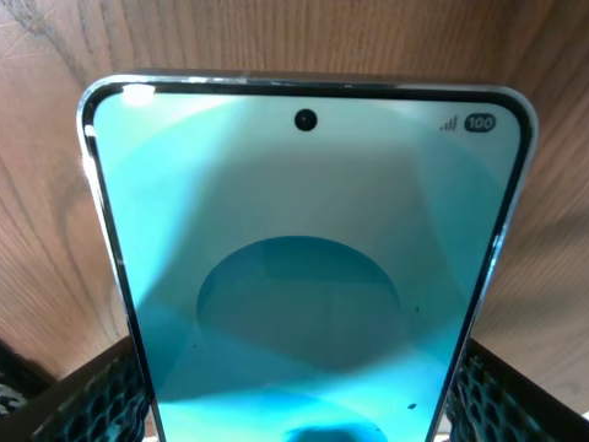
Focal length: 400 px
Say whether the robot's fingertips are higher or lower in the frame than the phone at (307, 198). lower
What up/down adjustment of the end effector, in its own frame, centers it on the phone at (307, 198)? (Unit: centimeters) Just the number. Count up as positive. 4.6
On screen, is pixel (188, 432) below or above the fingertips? below
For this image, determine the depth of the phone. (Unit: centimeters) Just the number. 6.8
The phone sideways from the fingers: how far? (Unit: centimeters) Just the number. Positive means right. 0.4
